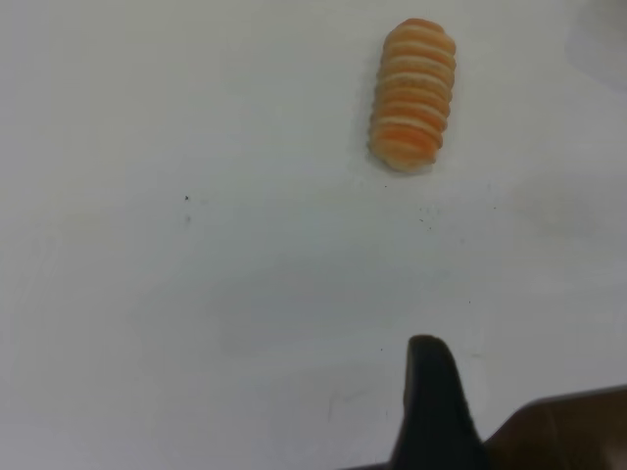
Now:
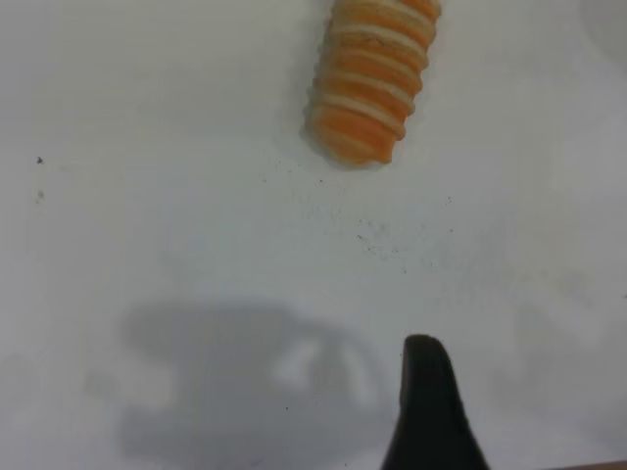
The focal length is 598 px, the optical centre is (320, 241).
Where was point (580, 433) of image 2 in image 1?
out of view
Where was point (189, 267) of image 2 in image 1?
[300, 254]
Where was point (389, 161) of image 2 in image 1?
[434, 161]
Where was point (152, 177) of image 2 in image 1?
[270, 201]
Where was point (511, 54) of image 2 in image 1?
[516, 95]
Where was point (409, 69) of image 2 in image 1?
[437, 96]
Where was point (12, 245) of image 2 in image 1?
[181, 251]
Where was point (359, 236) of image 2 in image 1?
[421, 223]
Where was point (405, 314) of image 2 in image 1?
[466, 272]
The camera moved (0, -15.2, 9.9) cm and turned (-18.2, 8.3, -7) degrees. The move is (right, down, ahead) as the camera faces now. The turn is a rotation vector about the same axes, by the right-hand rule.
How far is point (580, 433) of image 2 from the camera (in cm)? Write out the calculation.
In image 1: out of view, so can't triangulate
Depth: about 34.6 cm
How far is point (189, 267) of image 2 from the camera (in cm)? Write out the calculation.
In image 1: (300, 254)
Lens distortion: small
Without the rotation = (300, 254) rotated by (18.2, -8.3, 7) degrees = (219, 49)
Shift in y = 49 - 267 = -218 px
Pixels from centre = 49 - 241 = -192 px
Depth = (focal length * move down - pixels from centre * move ahead) / shift = (598 * (-15.2) - (-192) * 9.9) / (-218) = (-9089.6 - (-1900.8)) / (-218) = -7188.8 / (-218) = 33.0 cm
